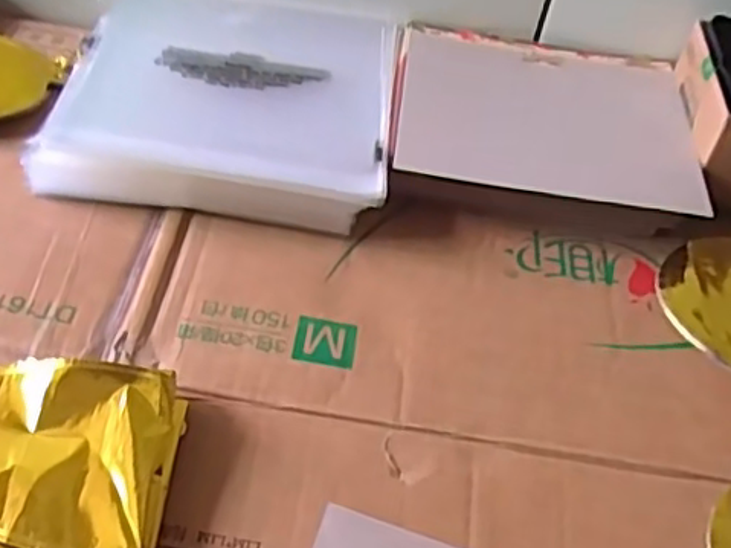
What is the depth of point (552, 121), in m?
0.576
